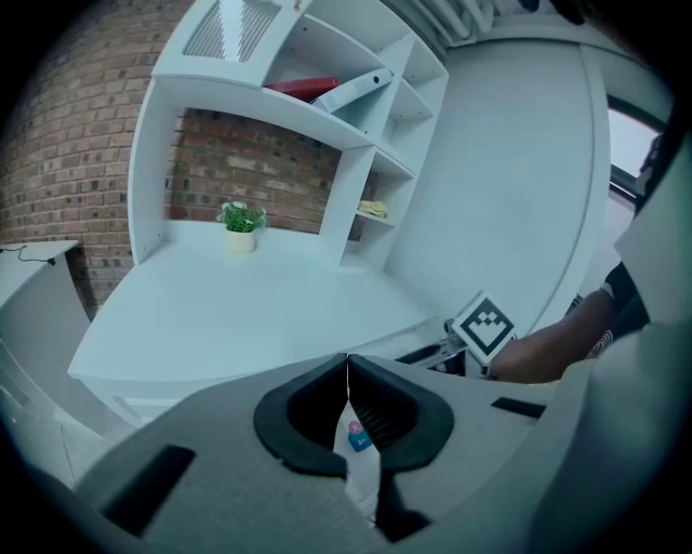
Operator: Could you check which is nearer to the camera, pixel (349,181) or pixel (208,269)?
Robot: pixel (208,269)
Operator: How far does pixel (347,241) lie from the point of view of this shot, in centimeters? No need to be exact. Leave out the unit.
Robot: 93
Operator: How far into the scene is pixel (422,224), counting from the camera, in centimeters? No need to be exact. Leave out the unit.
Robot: 99
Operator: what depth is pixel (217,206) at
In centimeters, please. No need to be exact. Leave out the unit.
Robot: 57
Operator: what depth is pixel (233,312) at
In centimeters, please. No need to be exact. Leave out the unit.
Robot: 31
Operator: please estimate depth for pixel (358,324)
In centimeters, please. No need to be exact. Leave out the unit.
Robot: 42
